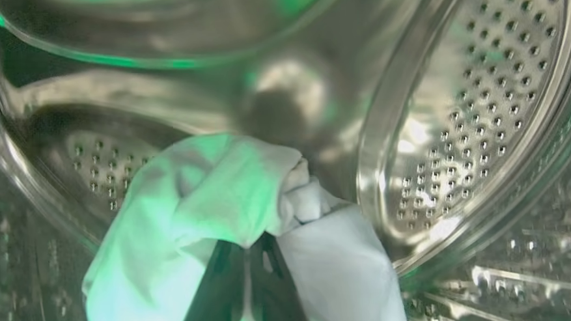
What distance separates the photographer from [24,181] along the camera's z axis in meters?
0.23

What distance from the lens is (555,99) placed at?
24.2cm

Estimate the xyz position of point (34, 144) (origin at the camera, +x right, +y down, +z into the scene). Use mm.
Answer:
(-194, -13, 226)

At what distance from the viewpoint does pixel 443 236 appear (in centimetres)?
30.3

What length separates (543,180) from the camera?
26.8 cm

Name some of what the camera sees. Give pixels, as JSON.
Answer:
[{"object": "clothes", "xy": [191, 208]}]

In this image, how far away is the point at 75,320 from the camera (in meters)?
0.23

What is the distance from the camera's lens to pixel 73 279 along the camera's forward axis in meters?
0.26

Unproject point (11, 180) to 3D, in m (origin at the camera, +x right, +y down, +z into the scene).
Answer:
(-0.216, 0.015, 0.227)

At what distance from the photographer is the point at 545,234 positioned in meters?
0.28

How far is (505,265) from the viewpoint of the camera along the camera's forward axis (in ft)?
0.96
